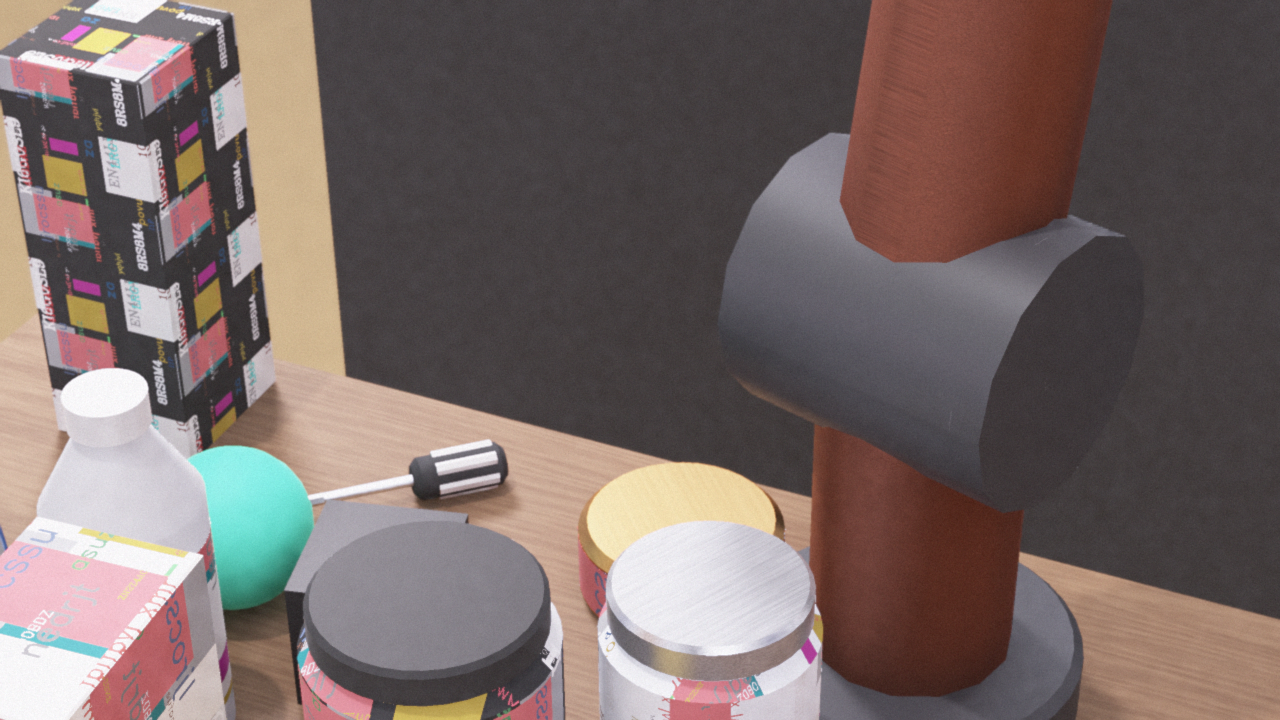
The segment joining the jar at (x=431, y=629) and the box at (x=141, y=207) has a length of 30.7 centimetres.
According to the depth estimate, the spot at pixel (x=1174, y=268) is 121.8 centimetres from the camera.
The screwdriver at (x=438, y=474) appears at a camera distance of 102.6 centimetres.
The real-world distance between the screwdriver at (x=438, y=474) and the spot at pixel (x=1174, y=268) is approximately 42.1 centimetres.
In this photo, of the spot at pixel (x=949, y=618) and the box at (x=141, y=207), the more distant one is the box at (x=141, y=207).
